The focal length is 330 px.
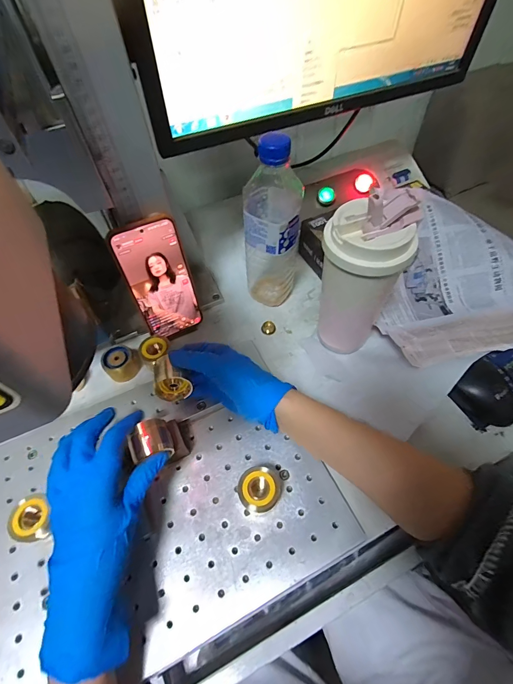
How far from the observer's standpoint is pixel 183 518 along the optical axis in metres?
0.34

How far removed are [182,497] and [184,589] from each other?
0.260ft

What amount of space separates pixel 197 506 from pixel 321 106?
0.48 m

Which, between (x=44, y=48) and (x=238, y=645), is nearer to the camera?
(x=44, y=48)

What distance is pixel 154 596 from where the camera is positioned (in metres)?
0.31

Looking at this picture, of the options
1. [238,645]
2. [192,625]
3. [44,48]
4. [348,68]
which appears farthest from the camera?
[348,68]

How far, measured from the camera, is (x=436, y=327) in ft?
1.43

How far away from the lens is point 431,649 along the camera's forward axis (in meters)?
0.38

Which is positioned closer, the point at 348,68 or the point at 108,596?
the point at 108,596

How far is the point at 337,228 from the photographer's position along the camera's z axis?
0.31 metres

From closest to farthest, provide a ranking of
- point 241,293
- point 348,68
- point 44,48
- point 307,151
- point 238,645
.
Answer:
point 44,48 → point 238,645 → point 348,68 → point 241,293 → point 307,151

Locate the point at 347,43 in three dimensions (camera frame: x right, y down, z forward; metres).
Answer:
(0.100, -0.329, 0.362)

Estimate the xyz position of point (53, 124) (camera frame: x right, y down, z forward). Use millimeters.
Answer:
(-163, -175, 264)

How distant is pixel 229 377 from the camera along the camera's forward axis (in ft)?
1.08

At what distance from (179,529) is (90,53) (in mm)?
422

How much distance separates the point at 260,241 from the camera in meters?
0.40

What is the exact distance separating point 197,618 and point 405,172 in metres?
0.71

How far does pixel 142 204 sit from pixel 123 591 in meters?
0.38

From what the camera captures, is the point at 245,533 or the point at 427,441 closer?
the point at 245,533

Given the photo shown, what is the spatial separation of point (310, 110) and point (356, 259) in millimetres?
225

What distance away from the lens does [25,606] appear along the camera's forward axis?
0.31 metres

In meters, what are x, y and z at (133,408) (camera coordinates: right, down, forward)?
(-0.152, 0.082, 0.406)

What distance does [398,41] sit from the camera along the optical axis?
0.39 metres
